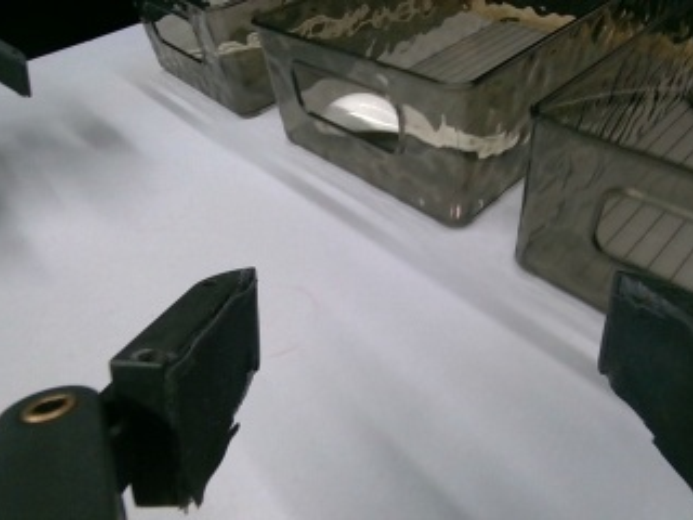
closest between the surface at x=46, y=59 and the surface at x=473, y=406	surface at x=473, y=406
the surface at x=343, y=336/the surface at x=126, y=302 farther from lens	surface at x=126, y=302
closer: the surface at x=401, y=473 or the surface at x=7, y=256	surface at x=401, y=473
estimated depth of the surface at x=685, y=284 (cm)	19.0
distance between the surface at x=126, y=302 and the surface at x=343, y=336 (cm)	11.2
